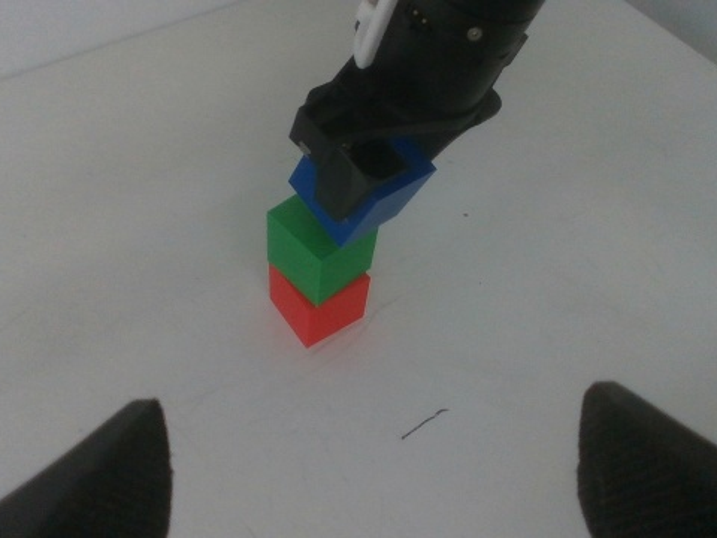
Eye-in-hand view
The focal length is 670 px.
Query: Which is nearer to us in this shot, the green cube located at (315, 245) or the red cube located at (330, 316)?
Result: the green cube
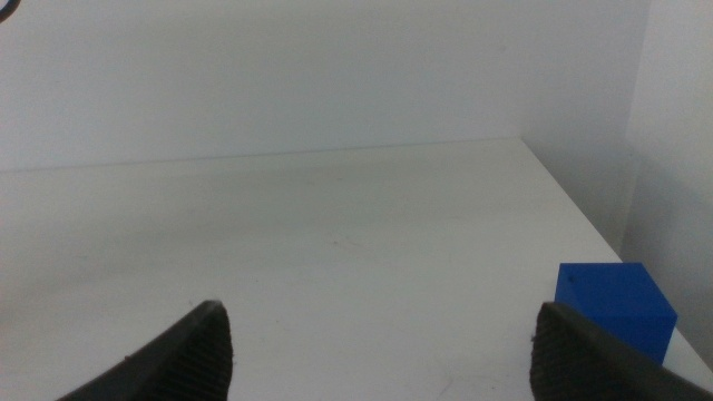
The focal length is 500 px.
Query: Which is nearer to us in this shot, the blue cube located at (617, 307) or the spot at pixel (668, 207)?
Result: the blue cube located at (617, 307)
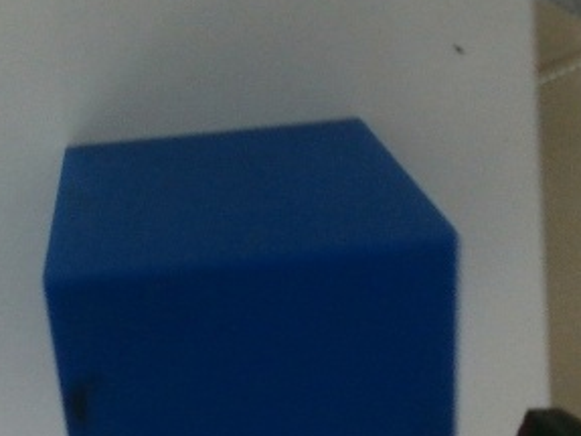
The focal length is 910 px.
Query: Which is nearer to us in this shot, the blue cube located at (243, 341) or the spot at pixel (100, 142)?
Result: the blue cube located at (243, 341)
